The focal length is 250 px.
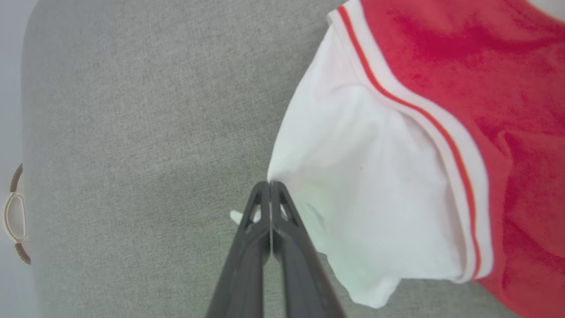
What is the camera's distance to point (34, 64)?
26.7 centimetres

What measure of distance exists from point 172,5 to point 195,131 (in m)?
0.131

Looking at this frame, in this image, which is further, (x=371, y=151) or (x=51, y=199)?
(x=51, y=199)

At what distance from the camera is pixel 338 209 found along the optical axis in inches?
5.38

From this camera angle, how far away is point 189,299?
17.3 centimetres

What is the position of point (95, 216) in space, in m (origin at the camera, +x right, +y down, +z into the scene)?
(-0.156, 0.049, 0.199)

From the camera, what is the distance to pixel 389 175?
12.7cm

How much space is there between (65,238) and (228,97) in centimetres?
19.2

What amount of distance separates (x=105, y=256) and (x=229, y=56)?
0.614 ft

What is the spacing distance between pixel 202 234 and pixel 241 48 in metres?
0.141

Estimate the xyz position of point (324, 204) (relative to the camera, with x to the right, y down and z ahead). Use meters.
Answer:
(0.023, 0.025, 0.138)

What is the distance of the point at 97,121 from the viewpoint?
0.709 feet

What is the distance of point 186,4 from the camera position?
0.213 metres

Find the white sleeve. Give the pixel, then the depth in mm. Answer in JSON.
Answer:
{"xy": [353, 179], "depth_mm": 132}

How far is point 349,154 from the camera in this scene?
132mm

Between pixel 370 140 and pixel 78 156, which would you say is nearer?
pixel 370 140

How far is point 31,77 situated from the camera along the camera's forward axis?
263 mm

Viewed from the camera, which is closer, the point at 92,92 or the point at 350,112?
the point at 350,112
